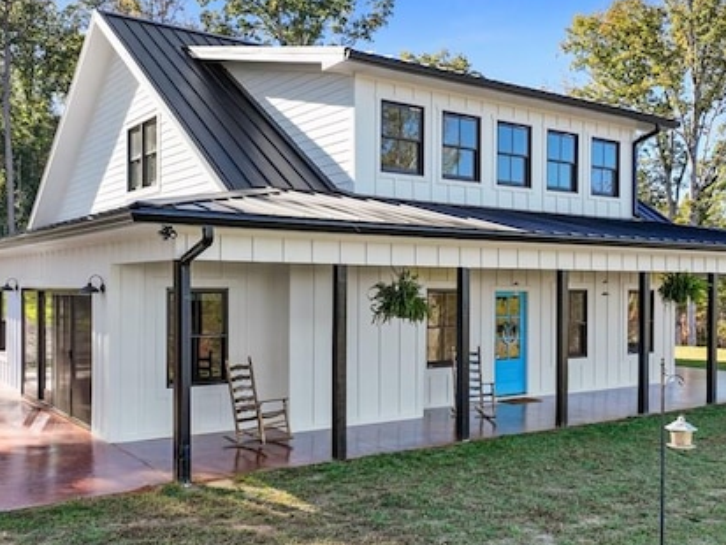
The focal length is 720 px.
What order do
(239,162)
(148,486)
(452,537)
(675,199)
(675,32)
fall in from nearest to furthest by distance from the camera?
(452,537), (148,486), (239,162), (675,32), (675,199)

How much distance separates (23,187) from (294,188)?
3307cm

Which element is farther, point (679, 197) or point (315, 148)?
point (679, 197)

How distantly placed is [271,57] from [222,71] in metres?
1.74

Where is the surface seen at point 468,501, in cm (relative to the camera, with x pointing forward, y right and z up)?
(641, 95, -205)

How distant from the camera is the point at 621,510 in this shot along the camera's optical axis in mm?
6106

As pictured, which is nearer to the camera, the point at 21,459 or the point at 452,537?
the point at 452,537

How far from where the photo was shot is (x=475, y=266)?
8.83m

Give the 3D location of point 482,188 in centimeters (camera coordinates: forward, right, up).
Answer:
(1147, 191, 133)

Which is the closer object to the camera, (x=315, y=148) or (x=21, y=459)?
(x=21, y=459)

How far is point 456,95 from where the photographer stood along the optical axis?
36.5 feet

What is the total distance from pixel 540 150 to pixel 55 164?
9.57 metres

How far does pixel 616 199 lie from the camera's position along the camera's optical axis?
13540 millimetres

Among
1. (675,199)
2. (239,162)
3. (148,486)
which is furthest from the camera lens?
(675,199)

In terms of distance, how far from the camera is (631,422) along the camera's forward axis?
989cm

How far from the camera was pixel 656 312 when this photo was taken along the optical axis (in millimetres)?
13914

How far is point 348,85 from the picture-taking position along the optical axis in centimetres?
1017

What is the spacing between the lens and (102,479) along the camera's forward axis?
24.1ft

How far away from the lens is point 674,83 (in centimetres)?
2421

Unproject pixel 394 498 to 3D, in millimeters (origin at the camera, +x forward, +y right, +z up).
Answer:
(6516, 290, -2044)

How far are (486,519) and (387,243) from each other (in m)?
3.28

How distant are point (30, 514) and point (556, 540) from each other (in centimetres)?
432

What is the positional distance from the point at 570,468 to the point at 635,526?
6.08 feet
